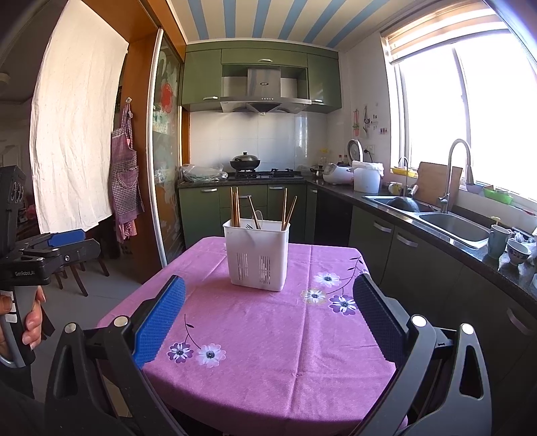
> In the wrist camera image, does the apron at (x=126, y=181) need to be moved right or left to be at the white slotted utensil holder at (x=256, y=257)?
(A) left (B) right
(B)
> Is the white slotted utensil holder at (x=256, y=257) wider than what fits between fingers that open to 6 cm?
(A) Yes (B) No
(A)
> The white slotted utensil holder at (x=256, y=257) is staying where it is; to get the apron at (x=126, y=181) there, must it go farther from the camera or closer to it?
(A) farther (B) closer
(B)
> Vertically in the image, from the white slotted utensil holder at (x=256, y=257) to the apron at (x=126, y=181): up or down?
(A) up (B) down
(A)
